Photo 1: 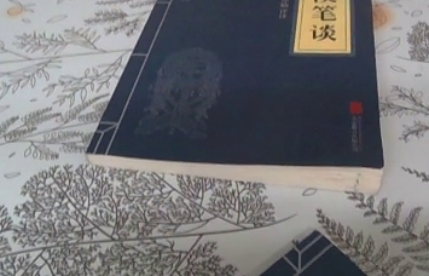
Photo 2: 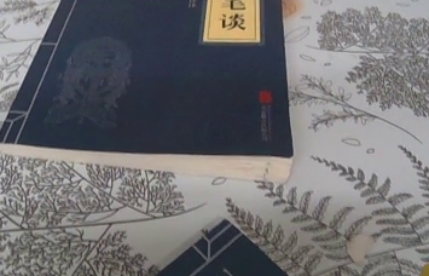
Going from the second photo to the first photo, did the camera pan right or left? left
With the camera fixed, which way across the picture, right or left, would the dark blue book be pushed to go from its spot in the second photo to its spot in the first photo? right
